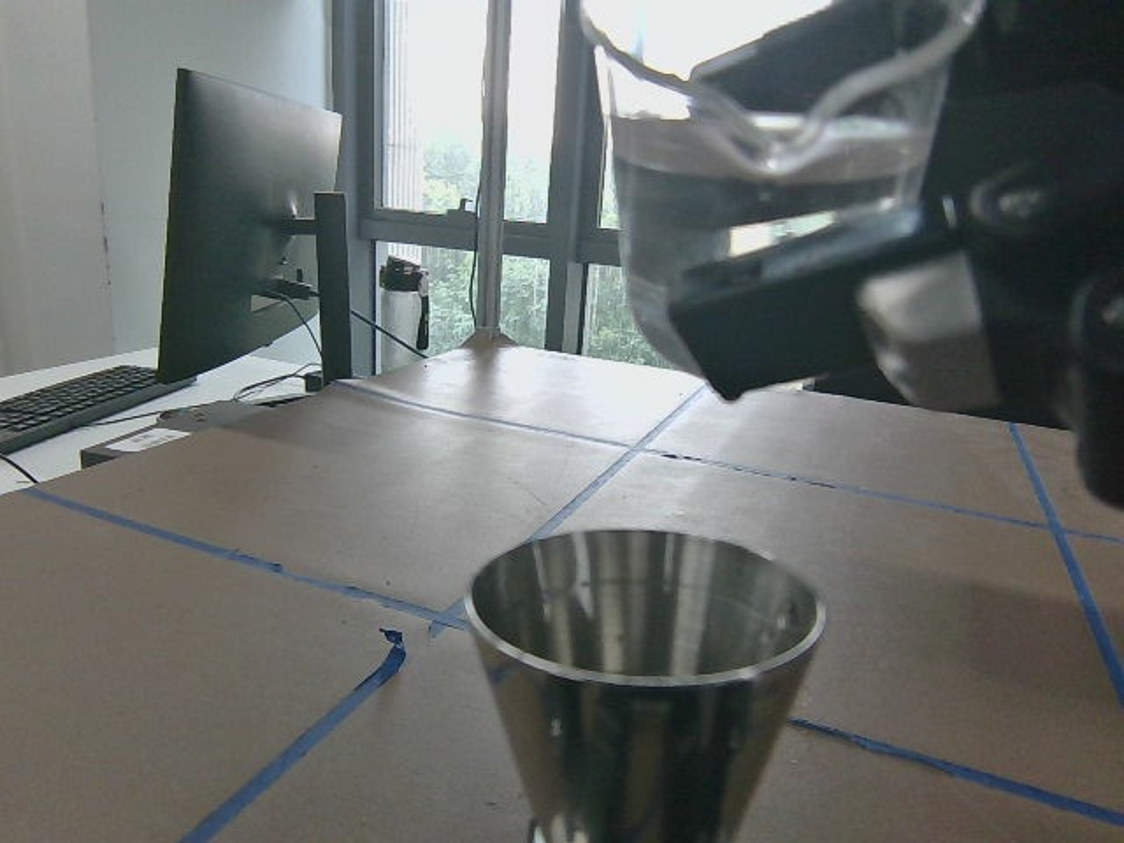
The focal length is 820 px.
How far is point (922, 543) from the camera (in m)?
0.69
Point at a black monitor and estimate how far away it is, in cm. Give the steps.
Pixel: (255, 153)
Edge pixels: (254, 90), (254, 350)
Apparent span = 350 - 90 = 260 px
True span ≈ 31.4 cm
Depth = focal length · true span / apparent span = 820 · 31.4 / 260 = 99.0 cm
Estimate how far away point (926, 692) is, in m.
0.48
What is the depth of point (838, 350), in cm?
17.6
